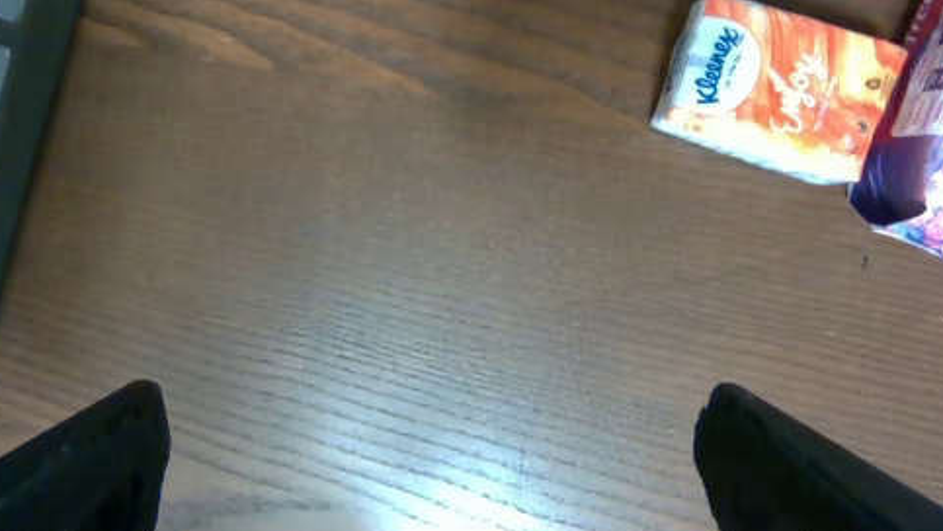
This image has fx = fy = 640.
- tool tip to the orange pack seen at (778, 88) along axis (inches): 6.0
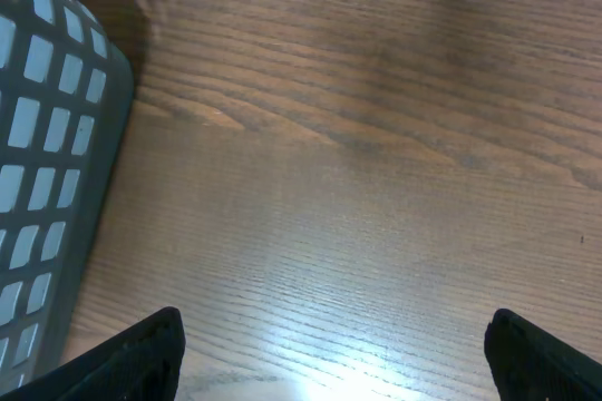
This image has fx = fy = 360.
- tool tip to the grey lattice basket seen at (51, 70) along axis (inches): 5.5
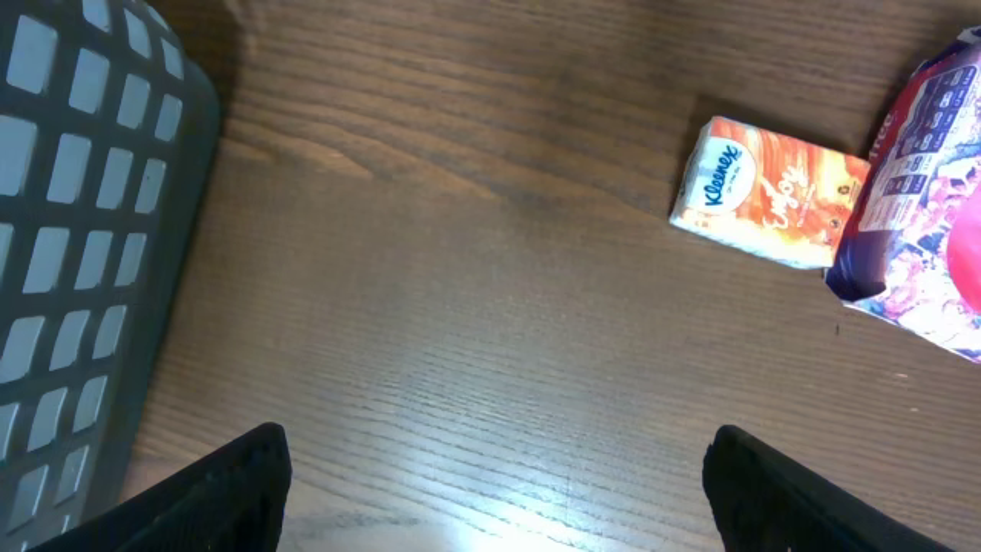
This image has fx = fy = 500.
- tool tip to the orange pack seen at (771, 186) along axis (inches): 6.0
